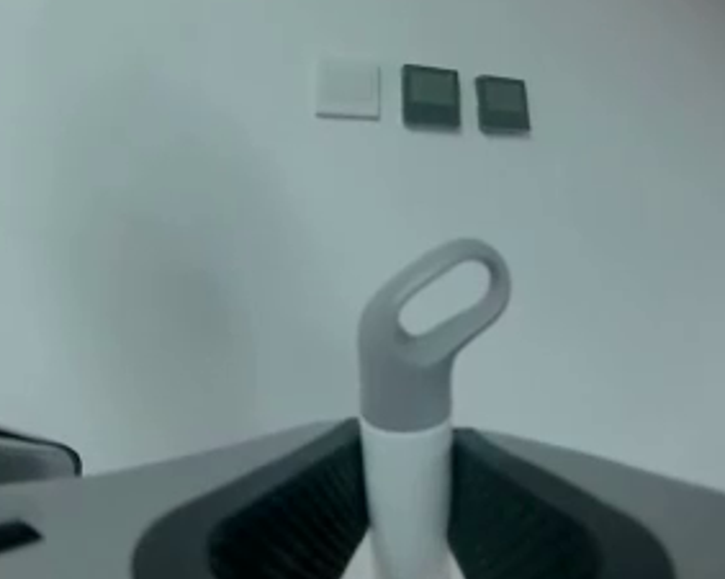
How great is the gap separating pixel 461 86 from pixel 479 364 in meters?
0.421

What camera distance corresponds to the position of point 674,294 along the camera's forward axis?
63.7 cm

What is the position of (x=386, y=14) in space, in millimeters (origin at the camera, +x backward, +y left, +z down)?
(-480, -27, -402)

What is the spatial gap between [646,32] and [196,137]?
883 mm

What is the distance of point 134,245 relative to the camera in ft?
1.513

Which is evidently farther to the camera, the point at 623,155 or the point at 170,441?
the point at 623,155

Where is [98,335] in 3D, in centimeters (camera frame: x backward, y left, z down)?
(-46.4, 33.6, 6.8)

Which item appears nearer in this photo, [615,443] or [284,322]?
[284,322]

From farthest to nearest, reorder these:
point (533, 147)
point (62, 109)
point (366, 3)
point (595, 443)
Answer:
point (595, 443)
point (533, 147)
point (366, 3)
point (62, 109)

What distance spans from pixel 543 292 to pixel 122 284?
0.599 m

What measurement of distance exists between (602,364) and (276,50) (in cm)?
73.2

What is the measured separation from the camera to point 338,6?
1.532 ft

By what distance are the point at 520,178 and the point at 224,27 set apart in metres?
0.488

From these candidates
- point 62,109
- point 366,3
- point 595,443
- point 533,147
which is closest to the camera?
point 62,109

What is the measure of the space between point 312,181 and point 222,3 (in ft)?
0.939

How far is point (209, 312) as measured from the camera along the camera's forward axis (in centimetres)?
48.8

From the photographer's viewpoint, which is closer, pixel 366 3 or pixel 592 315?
pixel 366 3

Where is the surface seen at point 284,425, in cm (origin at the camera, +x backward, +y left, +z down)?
(-52.1, 10.6, 18.3)

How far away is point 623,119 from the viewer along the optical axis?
0.573 meters

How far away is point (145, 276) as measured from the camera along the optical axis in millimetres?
468

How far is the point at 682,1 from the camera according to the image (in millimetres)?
578

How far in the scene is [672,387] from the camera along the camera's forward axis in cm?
66.2

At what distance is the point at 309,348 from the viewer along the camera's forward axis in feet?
1.694
